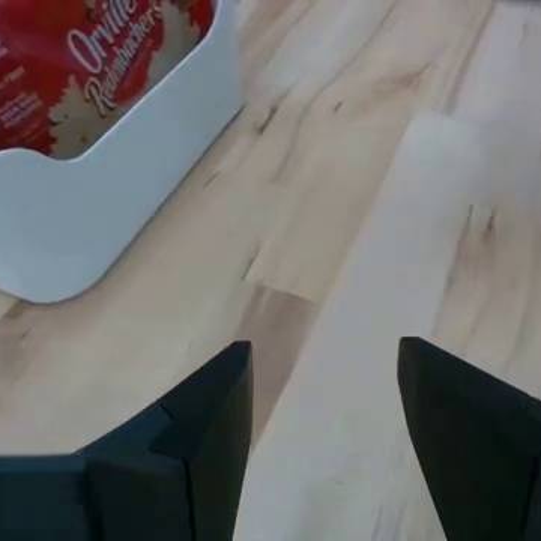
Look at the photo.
How far do the fingertips need to slide left or right to match up with the white plastic rectangular bin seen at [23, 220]? A rough figure will do. Reply in plain English.

The horizontal offset in the image from the tool tip to the white plastic rectangular bin is 10 cm left.

How close are the fingertips to the red popcorn bag seen at [29, 77], distance-wise? A rough figure will do. Reply in plain English.

The distance from the fingertips to the red popcorn bag seen at [29, 77] is 15 cm.

How far in the gripper's pointing direction does the white plastic rectangular bin lie beyond the fingertips? A rough figure will do. Reply in plain English.

The approach depth from the fingertips to the white plastic rectangular bin is about 8 cm.

